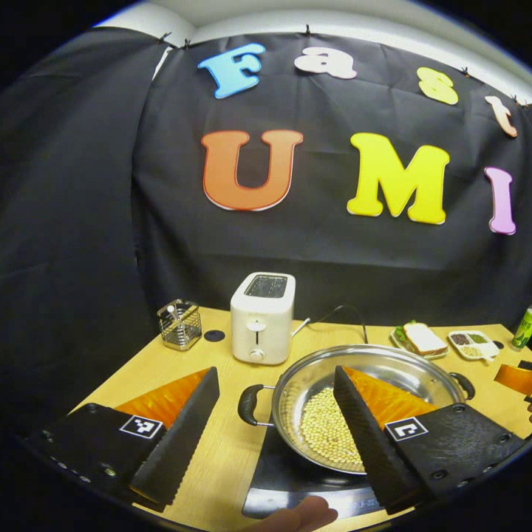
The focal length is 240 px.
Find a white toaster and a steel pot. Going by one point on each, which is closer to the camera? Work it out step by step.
White toaster: pixel (261, 318), depth ~ 41.0 cm
Steel pot: pixel (325, 380), depth ~ 32.1 cm
Depths: 32.1 < 41.0
Answer: steel pot
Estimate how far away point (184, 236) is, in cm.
67.9
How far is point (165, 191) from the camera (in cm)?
64.1
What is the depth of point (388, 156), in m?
0.585
